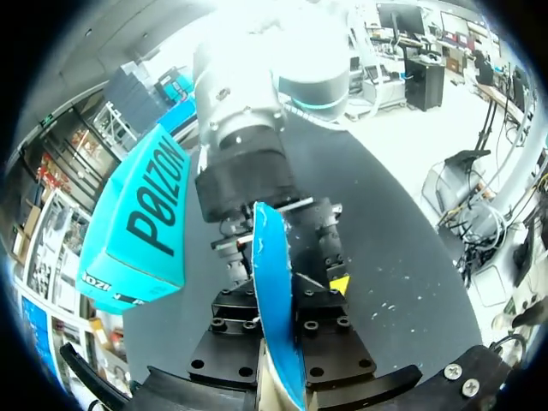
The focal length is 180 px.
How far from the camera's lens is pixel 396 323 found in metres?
0.139

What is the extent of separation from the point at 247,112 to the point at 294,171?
175 mm

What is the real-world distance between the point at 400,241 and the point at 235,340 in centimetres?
21.0

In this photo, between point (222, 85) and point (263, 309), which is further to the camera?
point (222, 85)

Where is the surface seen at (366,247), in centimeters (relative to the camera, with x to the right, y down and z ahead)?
(10.6, 4.5, 19.9)

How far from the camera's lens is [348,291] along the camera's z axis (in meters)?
0.181

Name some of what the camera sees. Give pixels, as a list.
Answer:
- blue insole (272,282)

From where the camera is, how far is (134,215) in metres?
0.216

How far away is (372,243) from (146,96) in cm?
172.4

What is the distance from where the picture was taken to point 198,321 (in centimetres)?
22.0

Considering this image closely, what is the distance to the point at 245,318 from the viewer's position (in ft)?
0.247

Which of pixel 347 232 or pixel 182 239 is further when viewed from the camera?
pixel 182 239

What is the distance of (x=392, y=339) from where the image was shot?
0.130 metres

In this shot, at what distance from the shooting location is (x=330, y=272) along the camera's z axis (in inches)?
6.18

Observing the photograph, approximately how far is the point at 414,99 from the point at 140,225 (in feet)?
7.338

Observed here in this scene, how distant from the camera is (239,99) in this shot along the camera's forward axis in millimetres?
139

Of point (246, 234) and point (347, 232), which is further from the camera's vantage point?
point (347, 232)

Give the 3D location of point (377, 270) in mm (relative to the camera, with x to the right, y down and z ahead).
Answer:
(113, 68, 180)
